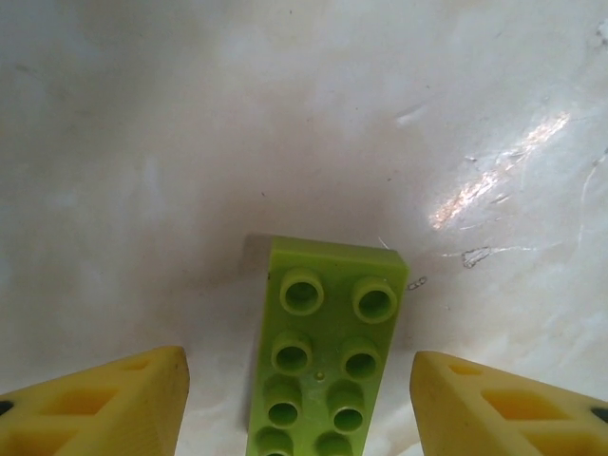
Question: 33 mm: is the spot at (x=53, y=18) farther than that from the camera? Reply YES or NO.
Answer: YES.

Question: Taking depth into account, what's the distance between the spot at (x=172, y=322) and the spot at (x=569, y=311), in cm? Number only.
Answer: 10.5

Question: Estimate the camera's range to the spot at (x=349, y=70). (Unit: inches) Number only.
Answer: 3.1

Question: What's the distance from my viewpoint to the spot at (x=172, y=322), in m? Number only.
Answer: 0.097

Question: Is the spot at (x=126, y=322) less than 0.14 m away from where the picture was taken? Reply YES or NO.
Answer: YES.

